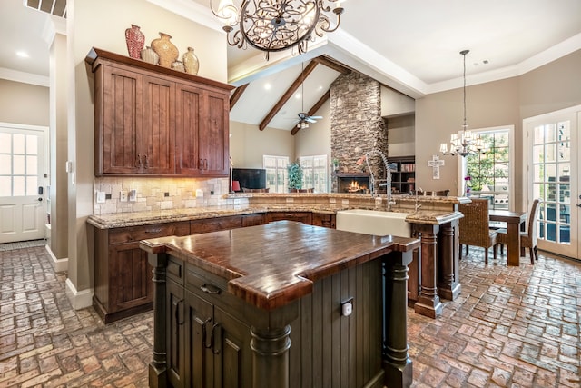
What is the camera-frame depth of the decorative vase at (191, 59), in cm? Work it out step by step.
Edge pixels: (188, 47), (194, 75)
Actual size across the view ≈ 35.8 cm
Apparent size = √((194 - 188)² + (75 - 47)²) = 29 px
Focal length ≈ 290 px
Depth = focal length × actual size / apparent size = 290 × 35.8 / 29 = 358.0 cm
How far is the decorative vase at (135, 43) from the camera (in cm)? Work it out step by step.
Edge pixels: (134, 24), (134, 58)
Actual size across the view ≈ 37.6 cm
Apparent size = 58 - 24 = 34 px
Depth = focal length × actual size / apparent size = 290 × 37.6 / 34 = 320.7 cm
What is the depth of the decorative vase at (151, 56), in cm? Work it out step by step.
Edge pixels: (149, 46), (149, 63)
Actual size across the view ≈ 18.7 cm
Apparent size = 63 - 46 = 17 px
Depth = focal length × actual size / apparent size = 290 × 18.7 / 17 = 319.0 cm
